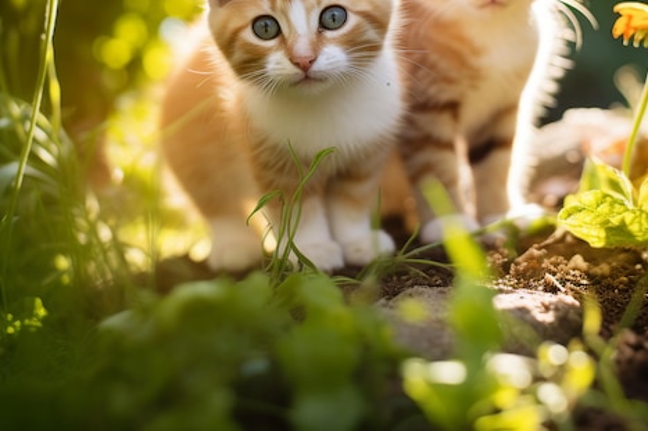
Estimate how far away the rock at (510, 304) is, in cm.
39.0
